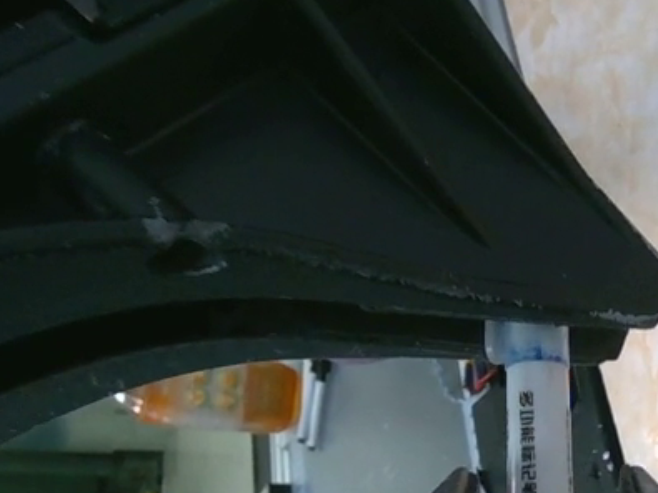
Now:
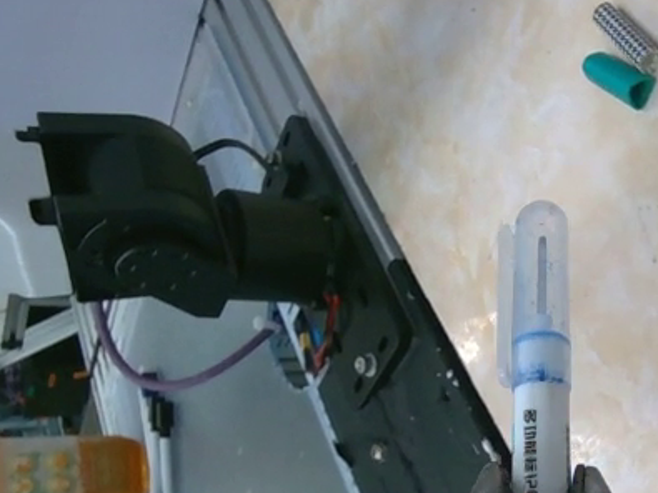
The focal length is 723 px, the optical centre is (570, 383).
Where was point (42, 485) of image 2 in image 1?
[212, 398]
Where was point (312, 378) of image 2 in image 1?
[468, 395]
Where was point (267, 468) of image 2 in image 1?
[408, 454]
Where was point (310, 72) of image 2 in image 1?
[533, 90]
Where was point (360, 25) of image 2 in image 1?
[593, 63]
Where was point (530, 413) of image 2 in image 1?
moved
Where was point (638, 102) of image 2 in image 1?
out of view
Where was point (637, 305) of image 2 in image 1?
out of view
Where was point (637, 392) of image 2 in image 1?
out of view
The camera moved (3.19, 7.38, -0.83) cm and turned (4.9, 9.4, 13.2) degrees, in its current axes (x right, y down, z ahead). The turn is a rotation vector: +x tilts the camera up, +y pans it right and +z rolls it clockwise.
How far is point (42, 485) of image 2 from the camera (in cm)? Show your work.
Same point in image 1: (212, 398)
Lens distortion: too large to triangulate
Estimated depth ≈ 64.8 cm
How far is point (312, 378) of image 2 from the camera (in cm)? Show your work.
Same point in image 1: (468, 395)
Lens distortion: small
Without the rotation = (468, 395) rotated by (-4.9, -9.4, -13.2) degrees = (356, 496)
Shift in y = 496 - 378 = 118 px
Pixels from centre = 496 - 383 = 113 px
Depth = (focal length · move down - pixels from centre · move ahead) / shift = (723 · 7.38 - 113 · (-0.83)) / 118 = (5335.74 - (-93.79)) / 118 = 5429.53 / 118 = 46.0 cm
